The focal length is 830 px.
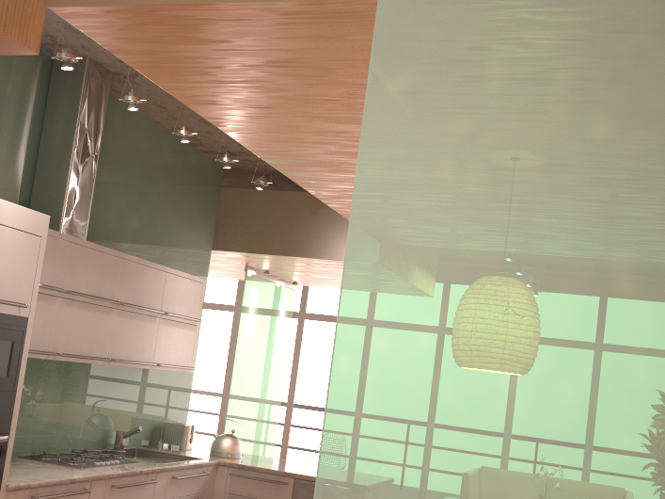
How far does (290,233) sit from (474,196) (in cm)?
599

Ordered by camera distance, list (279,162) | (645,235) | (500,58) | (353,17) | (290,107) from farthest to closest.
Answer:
(279,162), (290,107), (353,17), (500,58), (645,235)

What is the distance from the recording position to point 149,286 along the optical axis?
585 cm

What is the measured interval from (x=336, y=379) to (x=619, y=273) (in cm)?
46

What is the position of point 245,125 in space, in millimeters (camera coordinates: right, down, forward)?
(-423, -598, 4099)

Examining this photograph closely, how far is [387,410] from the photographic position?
1.26m

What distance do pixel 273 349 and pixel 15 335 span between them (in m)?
4.92

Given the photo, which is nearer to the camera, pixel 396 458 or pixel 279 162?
pixel 396 458

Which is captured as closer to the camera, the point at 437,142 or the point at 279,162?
the point at 437,142

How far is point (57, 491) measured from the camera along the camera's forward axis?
14.9 feet

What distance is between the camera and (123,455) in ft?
20.1

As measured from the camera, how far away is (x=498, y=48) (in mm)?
1308

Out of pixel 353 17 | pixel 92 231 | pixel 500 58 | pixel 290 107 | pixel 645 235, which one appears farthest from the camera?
pixel 92 231

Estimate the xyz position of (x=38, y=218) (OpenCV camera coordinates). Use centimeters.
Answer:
(-149, -15, 428)

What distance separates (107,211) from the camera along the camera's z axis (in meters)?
5.99

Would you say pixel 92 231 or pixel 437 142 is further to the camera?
pixel 92 231

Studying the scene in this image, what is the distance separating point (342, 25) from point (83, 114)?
2.89 meters

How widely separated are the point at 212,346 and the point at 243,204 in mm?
5176

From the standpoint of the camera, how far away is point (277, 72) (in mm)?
3313

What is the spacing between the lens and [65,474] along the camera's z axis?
15.4 ft

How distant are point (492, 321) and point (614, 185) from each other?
0.27m

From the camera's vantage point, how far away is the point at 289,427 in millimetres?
11544

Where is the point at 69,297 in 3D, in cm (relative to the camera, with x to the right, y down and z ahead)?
(-159, 29, 504)
